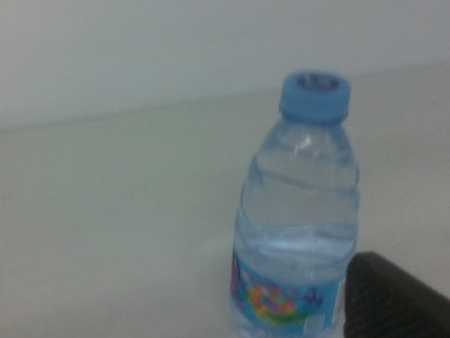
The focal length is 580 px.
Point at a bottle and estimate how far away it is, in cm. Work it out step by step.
Pixel: (295, 228)
Edge pixels: (240, 206), (357, 219)
Size in pixels = sqrt((357 - 240)^2 + (219 - 206)^2) = 118 px
Physical size: about 6.0 cm
Distance = focal length * physical size / size in pixels = 580 * 6.0 / 118 = 29.5 cm
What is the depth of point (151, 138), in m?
0.572
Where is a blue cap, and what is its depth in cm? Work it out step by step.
Pixel: (315, 97)
Edge pixels: (283, 93), (348, 102)
Size in pixels = sqrt((348 - 283)^2 + (102 - 93)^2) = 66 px
Physical size: about 3.0 cm
Distance = focal length * physical size / size in pixels = 580 * 3.0 / 66 = 26.4 cm
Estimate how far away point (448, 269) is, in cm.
40.3
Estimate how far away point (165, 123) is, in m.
0.600
